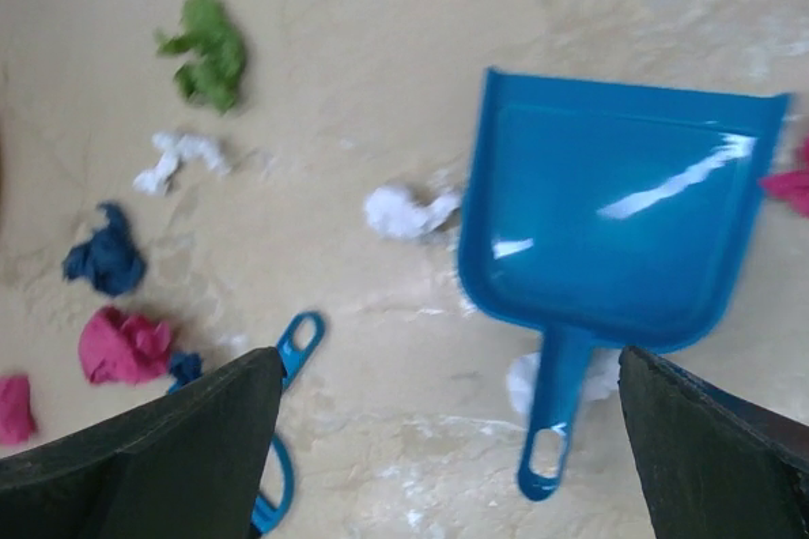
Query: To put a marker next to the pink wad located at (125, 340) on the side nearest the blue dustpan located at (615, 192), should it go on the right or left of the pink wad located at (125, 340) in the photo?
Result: right
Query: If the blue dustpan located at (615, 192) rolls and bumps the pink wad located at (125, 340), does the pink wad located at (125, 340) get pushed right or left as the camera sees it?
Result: left
